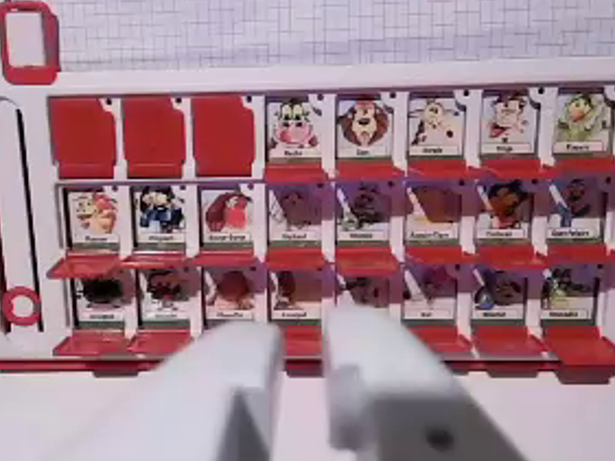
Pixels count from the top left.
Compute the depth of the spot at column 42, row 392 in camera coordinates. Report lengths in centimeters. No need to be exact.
36 cm
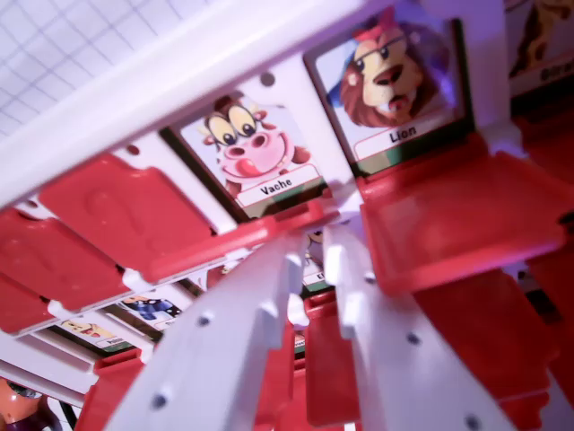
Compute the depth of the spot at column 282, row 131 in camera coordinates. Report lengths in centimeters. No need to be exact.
7 cm
